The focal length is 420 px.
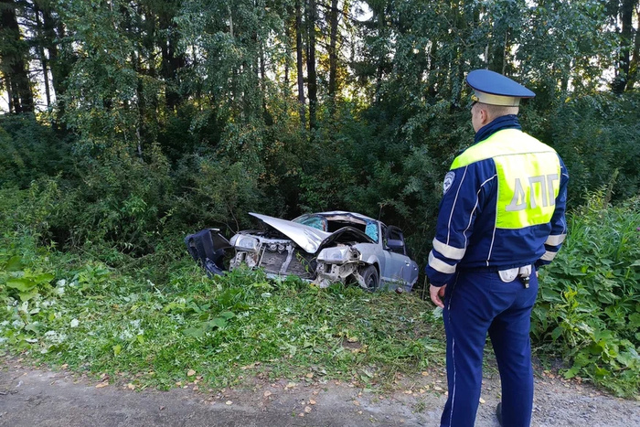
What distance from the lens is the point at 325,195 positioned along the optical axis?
36.6 feet

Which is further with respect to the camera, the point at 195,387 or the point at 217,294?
the point at 217,294

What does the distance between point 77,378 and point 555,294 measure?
165 inches

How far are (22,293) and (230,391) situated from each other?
129 inches

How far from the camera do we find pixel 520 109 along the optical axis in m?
9.12

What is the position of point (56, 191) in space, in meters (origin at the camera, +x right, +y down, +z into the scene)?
(-5.39, -0.45, 8.53)

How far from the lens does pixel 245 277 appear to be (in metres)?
5.40

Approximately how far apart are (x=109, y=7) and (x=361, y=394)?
11.1 meters

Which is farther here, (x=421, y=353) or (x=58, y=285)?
(x=58, y=285)

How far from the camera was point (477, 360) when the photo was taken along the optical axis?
2.30 metres

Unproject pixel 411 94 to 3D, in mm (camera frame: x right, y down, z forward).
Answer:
(2265, -2930, 10289)

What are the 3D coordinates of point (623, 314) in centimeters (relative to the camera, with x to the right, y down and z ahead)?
(277, 93, 382)

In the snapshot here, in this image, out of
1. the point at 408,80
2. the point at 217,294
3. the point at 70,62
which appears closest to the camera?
the point at 217,294

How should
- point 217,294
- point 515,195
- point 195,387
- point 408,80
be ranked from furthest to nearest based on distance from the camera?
1. point 408,80
2. point 217,294
3. point 195,387
4. point 515,195

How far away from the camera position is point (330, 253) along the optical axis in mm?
5418

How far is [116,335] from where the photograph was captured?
4.03 m

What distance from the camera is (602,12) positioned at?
28.0ft

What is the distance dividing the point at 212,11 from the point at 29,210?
5742 millimetres

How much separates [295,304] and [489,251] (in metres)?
3.00

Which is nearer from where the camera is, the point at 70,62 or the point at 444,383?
the point at 444,383

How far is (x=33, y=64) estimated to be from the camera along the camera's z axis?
1567cm

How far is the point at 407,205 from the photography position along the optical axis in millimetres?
10516

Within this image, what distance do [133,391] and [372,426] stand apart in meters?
1.84
